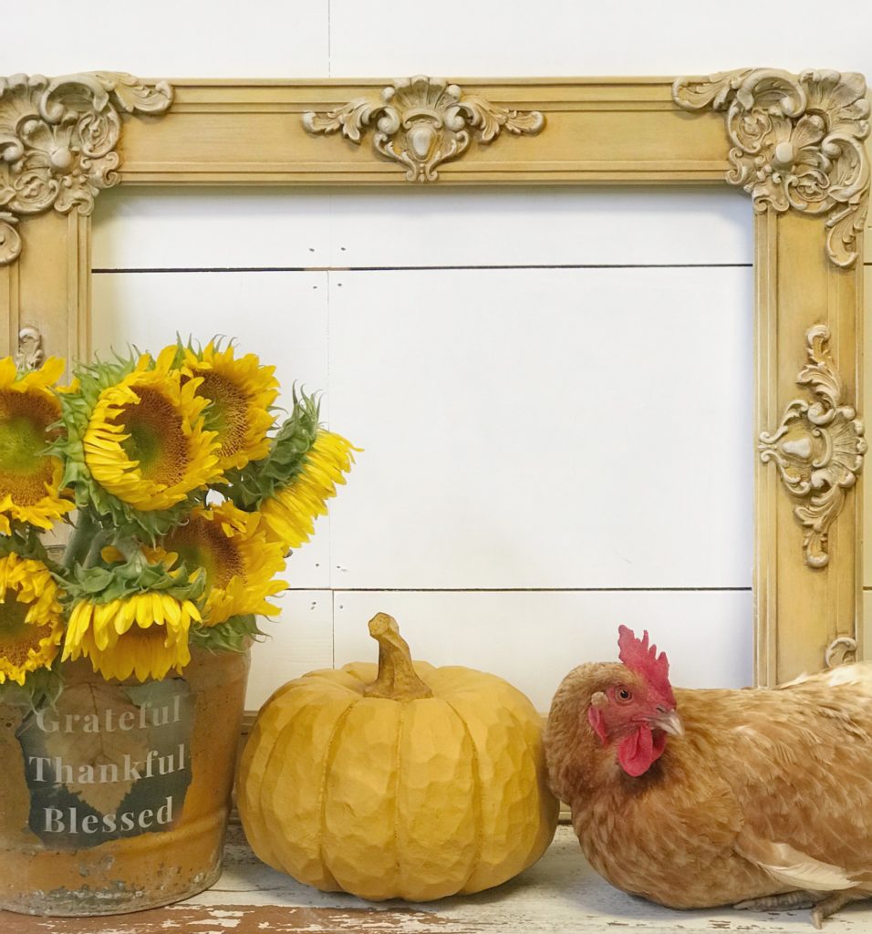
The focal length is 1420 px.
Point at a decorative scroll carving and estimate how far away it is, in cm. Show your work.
Location: (817, 448)
Endpoints: (815, 567), (819, 324)
Apparent span = sqrt((819 - 815)^2 + (567 - 324)^2) = 243 px
True span: about 19.4 cm
Distance from the camera = focal length * true span / apparent span = 1420 * 19.4 / 243 = 113.4 cm
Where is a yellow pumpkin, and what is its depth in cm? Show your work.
Location: (397, 778)
Endpoints: (240, 773), (545, 783)
Apparent span = sqrt((545 - 240)^2 + (783 - 773)^2) = 305 px
True span: about 21.0 cm
Distance from the camera = focal length * true span / apparent span = 1420 * 21.0 / 305 = 97.8 cm
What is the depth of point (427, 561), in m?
1.162
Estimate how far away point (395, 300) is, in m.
1.163
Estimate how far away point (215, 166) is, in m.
1.142
